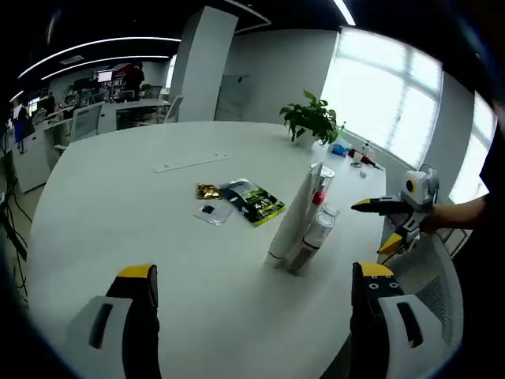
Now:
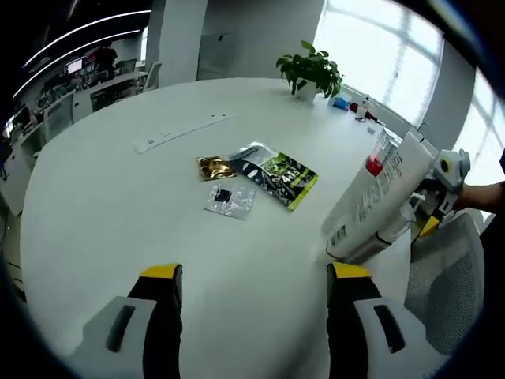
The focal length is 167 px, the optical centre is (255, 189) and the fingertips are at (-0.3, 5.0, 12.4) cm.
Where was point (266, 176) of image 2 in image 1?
[243, 202]
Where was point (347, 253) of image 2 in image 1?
[285, 254]
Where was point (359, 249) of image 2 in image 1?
[294, 252]
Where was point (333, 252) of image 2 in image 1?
[275, 253]
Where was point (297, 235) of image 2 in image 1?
[255, 243]
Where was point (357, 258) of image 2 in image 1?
[296, 262]
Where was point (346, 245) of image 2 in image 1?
[283, 248]
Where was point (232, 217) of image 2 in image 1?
[211, 224]
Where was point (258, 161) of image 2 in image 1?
[240, 191]
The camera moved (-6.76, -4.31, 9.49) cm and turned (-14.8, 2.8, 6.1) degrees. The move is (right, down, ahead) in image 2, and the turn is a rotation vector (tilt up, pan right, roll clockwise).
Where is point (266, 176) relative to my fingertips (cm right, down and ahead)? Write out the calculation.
Match in image 1: (243, 202)
Lens distortion: small
With the camera's turn undone = (243, 202) rotated by (14.8, -2.8, -6.1) degrees = (234, 160)
Parallax in x = 234 − 266 = -32 px
Pixels from centre = 234 − 255 = -21 px
Depth = (focal length × move right − pixels from centre × move ahead) ÷ parallax = (167 × (-6.76) − (-21) × 9.49) ÷ (-32) = (-1128.92 − (-199.29)) ÷ (-32) = -929.63 ÷ (-32) = 29.1 cm
Right of the camera = (x − centre x) × depth ÷ focal length = (266 − 255) × 29.1 ÷ 167 = 1.9 cm
Down from the camera = (y − centre y) × depth ÷ focal length = (176 − 189) × 29.1 ÷ 167 = -2.3 cm
From the fingertips = (right, down, depth) − fingertips = (1.9, -2.3, 29.1) − (-0.3, 5.0, 12.4) = (2.2, -7.3, 16.7) cm
Between the fingers? no
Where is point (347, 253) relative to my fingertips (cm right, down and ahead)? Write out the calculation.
Match in image 1: (285, 254)
Lens distortion: too large to triangulate
Estimated depth ≈ 15.6 cm
Right of the camera ≈ 10.2 cm
Down from the camera ≈ 7.1 cm
From the fingertips = (right, down, depth) − fingertips = (10.2, 7.1, 15.6) − (-0.3, 5.0, 12.4) = (10.5, 2.1, 3.2) cm
Between the fingers? no
